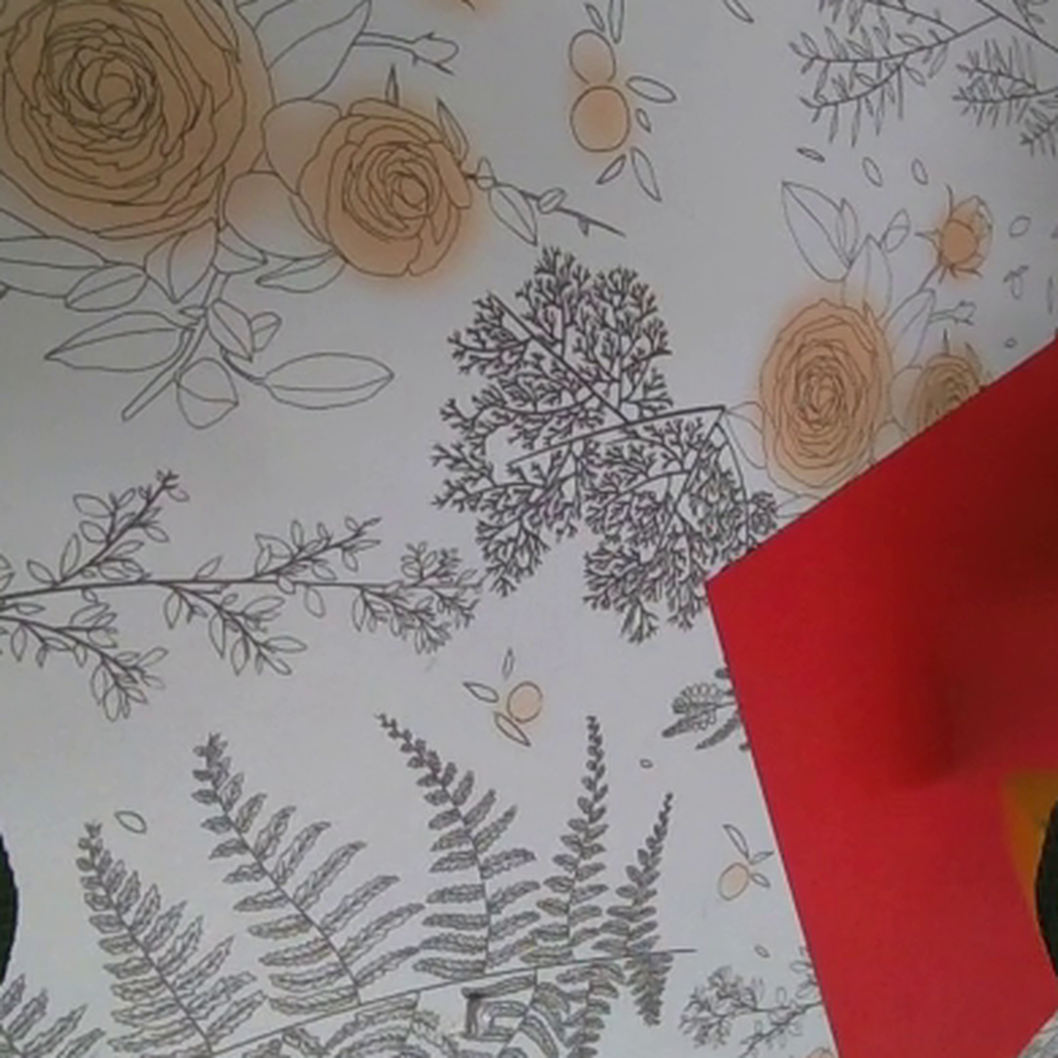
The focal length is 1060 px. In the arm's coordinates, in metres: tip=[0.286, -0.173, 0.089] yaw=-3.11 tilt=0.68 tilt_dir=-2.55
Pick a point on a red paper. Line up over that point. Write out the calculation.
Red paper: at (958, 628)
Where the gripper would land: (229, 648)
Error right in the image: about 0.179 m
Error up in the image: about -0.027 m
Image right, in the arm's axes = (cos(yaw), sin(yaw)) = (cos(-3.11), sin(-3.11)) = (-1.000, -0.032)
Image up, in the arm's axes = (-sin(yaw), cos(yaw)) = (0.032, -1.000)
Move = error right * image right + error up * image up = 0.179 * (-1.000, -0.032) + (-0.027) * (0.032, -1.000) = (-0.180, 0.021) m
New position = tip + move = (0.286, -0.173) + (-0.180, 0.021) = (0.106, -0.152) m
Distance to move = sqrt((-0.180)^2 + 0.021^2) = 0.181 m
Lined up before the move (within 0.02 m)? 0.181 >= 0.02, so no
